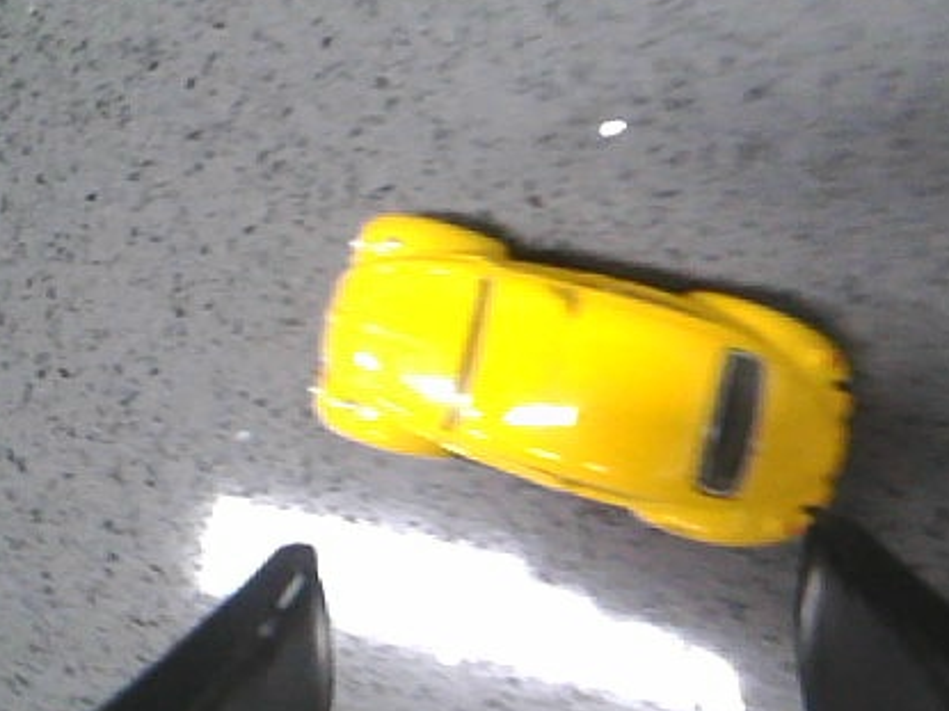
the yellow beetle real-world length:
105 millimetres
the yellow beetle width:
40 millimetres
lens-to-yellow beetle distance:
200 millimetres
